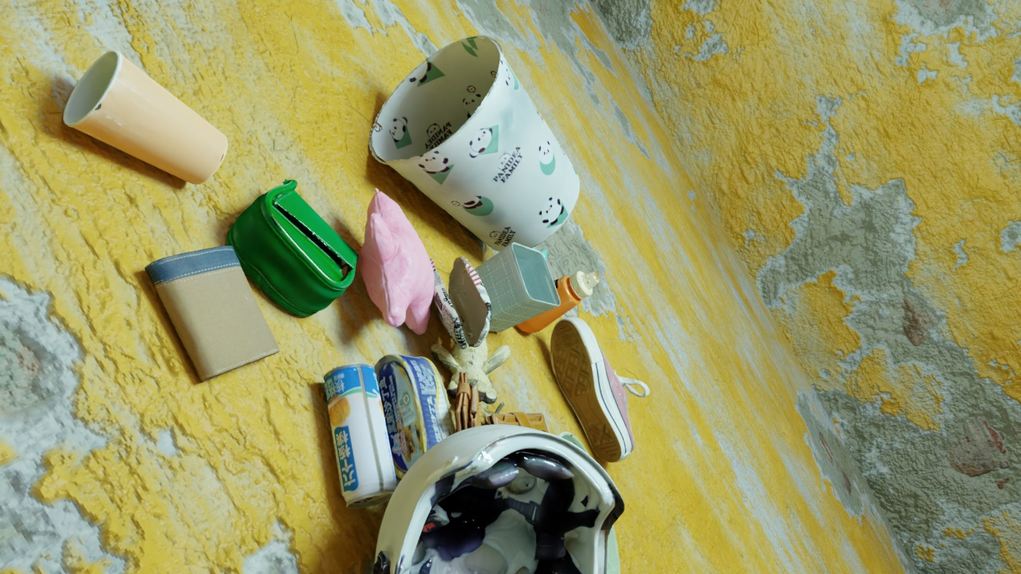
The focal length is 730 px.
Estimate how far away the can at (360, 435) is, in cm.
72.6
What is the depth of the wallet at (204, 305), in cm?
66.8
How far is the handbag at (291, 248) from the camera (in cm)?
77.6
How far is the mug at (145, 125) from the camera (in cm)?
68.1
